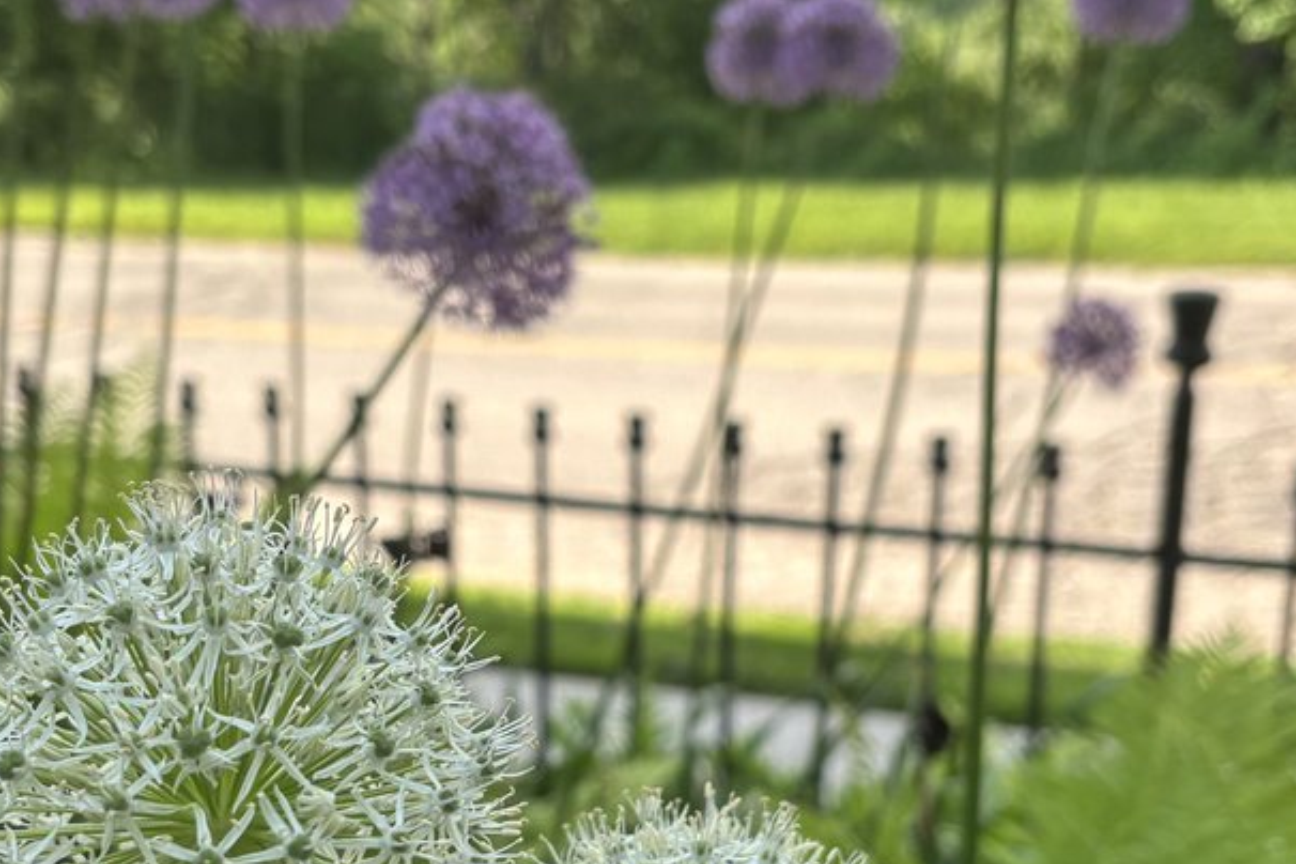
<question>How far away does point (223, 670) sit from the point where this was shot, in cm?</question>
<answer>61.8 cm</answer>
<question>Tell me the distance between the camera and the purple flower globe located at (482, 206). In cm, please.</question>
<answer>110.7 cm</answer>
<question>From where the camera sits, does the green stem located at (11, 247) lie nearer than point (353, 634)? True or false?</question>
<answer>false</answer>
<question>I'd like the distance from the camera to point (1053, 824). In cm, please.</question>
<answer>139.8 cm</answer>
